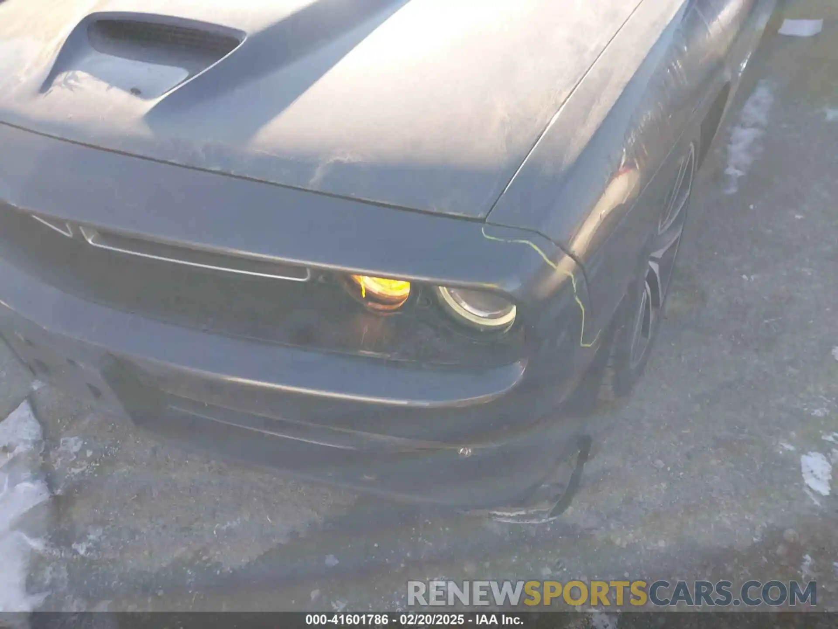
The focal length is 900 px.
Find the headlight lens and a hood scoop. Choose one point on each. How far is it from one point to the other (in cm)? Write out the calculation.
Headlight lens: at (478, 308), depth ≈ 162.2 cm
Hood scoop: at (140, 52), depth ≈ 184.0 cm
Gap in the image plane ≈ 85.8 cm
Depth gap = 184.0 - 162.2 = 21.8 cm
Total distance = √(gap in the image plane² + depth gap²) = √(85.8² + 21.8²) = 88.5 cm
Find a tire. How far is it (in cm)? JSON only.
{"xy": [648, 288], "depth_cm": 222.2}
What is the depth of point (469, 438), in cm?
168.8
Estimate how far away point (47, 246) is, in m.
1.908
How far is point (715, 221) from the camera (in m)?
2.975
